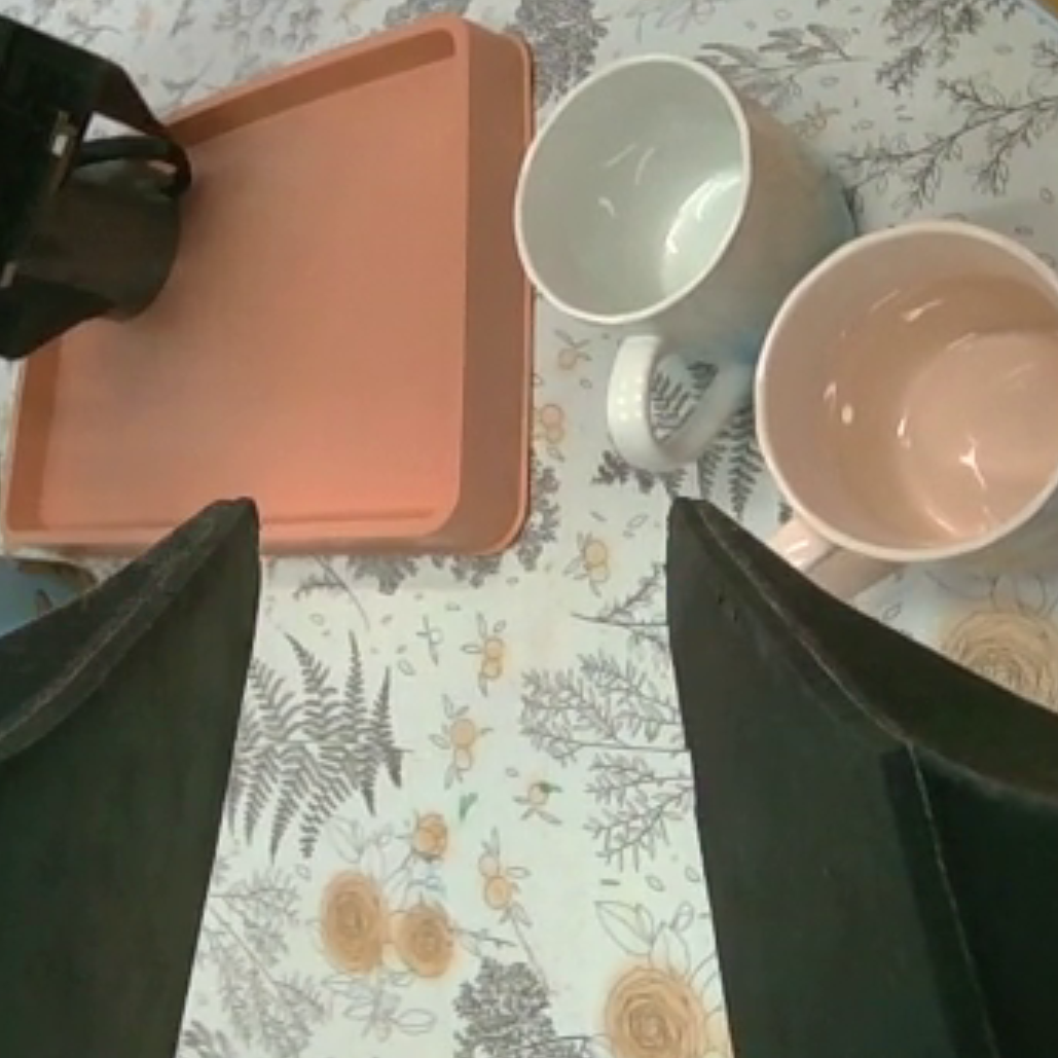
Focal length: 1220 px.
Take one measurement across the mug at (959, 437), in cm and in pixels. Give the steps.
Real size ≈ 8.9 cm
Endpoints: (929, 224), (979, 569)
Size in the image = √((979 − 929)² + (569 − 224)²) = 349 px
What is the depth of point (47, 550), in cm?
68.0
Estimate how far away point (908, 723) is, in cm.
8.0
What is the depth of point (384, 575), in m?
0.533
